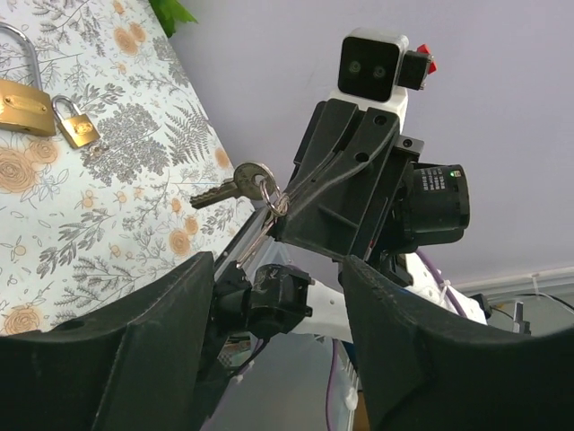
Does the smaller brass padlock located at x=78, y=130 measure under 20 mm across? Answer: No.
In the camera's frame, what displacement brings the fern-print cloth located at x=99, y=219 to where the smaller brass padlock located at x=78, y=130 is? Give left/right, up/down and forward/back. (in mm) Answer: 21 mm left, 99 mm up and 6 mm back.
